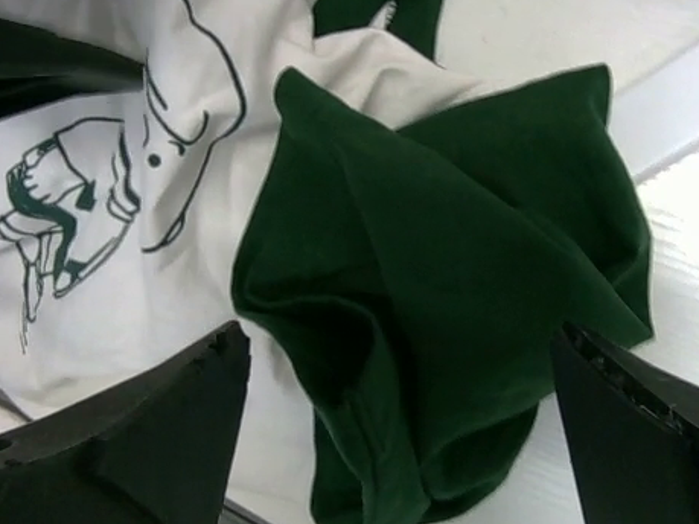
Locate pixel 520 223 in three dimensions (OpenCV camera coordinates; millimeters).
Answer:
(51, -12, 177)

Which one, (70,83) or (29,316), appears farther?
(29,316)

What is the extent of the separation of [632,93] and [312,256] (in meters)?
0.126

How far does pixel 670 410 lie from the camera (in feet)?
0.276

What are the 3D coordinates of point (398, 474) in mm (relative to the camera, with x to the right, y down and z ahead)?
(16, 68, 194)

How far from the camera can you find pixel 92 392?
1.000ft

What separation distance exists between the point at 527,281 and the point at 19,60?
0.158 meters

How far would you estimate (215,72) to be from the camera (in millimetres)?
199

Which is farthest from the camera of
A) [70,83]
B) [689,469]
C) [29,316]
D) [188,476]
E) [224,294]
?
[29,316]

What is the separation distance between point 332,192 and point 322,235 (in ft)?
0.049

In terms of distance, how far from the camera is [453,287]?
0.186 m

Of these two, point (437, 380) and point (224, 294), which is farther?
point (224, 294)

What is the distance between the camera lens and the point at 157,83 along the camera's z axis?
0.195m

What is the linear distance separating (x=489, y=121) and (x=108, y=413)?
15.1 centimetres

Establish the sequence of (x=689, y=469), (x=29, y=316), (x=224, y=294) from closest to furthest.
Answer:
(x=689, y=469) < (x=224, y=294) < (x=29, y=316)

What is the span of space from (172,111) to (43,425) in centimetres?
13.0

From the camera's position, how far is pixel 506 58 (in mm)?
235

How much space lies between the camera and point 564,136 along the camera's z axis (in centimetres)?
18.7

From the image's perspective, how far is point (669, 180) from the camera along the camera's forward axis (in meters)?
0.212

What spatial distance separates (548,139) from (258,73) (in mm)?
100

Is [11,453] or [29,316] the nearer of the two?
[11,453]

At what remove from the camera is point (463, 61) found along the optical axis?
0.242 metres

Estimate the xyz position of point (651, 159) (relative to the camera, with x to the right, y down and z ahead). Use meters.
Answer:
(0.105, -0.036, 0.199)
